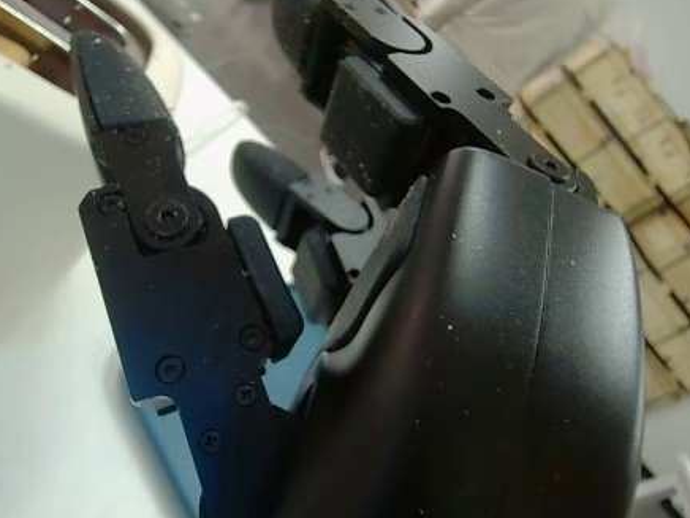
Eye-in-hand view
Operator: How long would a straight line from the surface at <667, 34> to the surface at <655, 303> be?
a: 3.0 feet b: 1.4 feet c: 2.1 feet d: 4.4 feet
Robot: d
Operator: How far is the surface at <667, 34> from where the picture was taken?
a: 13.9 feet b: 7.9 feet
Robot: b
Operator: I want to know how far the surface at <655, 38> is from the camera.
a: 5.3 feet b: 7.9 feet
Robot: b
Operator: Depth of the surface at <655, 303> from the viewer?
a: 5.0 feet b: 8.8 feet
Robot: b
Operator: The surface at <57, 358> is how far from the surface at <655, 38>?
a: 4.7 feet b: 9.7 feet
Robot: b
